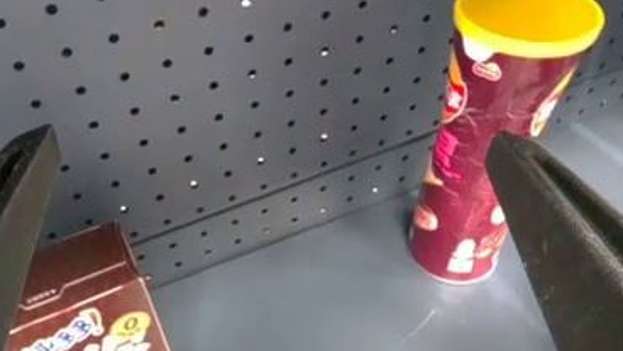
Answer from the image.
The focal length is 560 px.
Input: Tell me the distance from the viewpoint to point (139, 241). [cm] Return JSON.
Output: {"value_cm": 38.7}
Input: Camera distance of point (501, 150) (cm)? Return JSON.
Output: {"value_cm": 12.4}
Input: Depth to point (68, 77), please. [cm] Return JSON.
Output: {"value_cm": 28.0}
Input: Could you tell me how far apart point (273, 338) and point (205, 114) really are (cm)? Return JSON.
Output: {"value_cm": 16.7}
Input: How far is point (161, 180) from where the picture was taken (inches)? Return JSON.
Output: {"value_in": 14.1}
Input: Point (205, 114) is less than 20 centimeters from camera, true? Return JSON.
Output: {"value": false}
